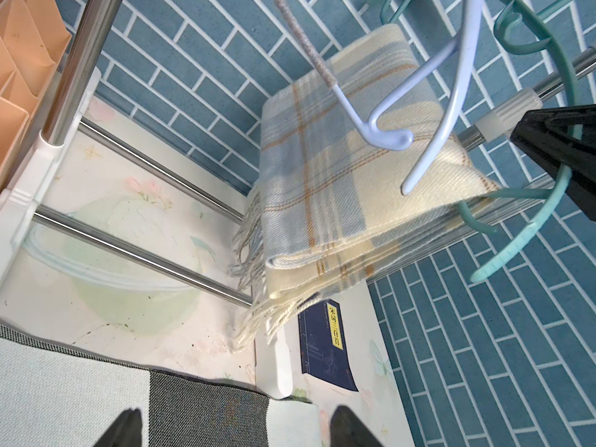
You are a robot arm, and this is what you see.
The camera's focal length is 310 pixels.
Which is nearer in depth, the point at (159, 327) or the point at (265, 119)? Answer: The point at (159, 327)
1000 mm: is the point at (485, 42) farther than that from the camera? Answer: No
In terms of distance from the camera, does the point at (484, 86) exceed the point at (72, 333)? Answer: Yes
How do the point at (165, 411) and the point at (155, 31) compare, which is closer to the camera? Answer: The point at (165, 411)
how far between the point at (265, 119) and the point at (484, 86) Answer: Around 432 mm
